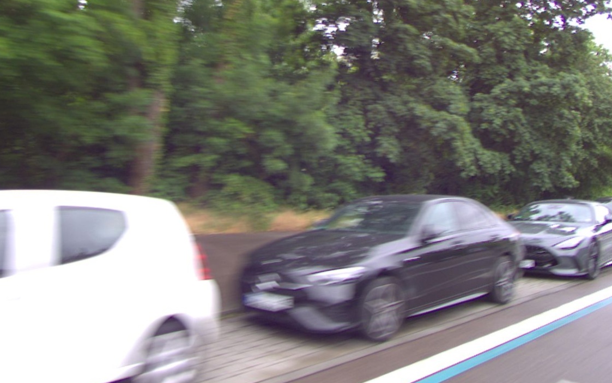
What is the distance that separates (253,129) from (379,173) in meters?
4.51

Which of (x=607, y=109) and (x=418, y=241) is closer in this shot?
(x=418, y=241)

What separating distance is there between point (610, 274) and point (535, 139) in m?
12.7

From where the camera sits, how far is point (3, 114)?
10495 millimetres

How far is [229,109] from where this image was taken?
13536 millimetres

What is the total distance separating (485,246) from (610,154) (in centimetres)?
2521

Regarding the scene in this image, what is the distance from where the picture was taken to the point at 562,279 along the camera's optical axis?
9.82m

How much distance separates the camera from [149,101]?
1039 centimetres

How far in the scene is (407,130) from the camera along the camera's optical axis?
64.2 ft

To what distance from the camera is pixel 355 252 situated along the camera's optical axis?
5489 mm

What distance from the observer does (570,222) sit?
10.8 meters

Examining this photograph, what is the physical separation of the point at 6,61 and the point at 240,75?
6068 millimetres

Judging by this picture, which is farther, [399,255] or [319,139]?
[319,139]

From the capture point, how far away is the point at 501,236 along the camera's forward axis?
7546 millimetres

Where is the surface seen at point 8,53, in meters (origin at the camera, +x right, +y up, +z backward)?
(-4.36, 1.95, -7.50)

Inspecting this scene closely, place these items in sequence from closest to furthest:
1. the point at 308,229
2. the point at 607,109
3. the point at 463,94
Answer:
the point at 308,229 < the point at 463,94 < the point at 607,109

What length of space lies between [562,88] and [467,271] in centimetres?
1688

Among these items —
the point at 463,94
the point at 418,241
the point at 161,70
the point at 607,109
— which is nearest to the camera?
the point at 418,241

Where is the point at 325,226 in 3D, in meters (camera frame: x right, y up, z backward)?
(0.24, -0.45, -7.31)

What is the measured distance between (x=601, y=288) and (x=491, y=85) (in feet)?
53.0

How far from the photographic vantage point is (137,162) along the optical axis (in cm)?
1229

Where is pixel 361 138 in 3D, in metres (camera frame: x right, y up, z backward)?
(1.82, 1.73, -18.59)
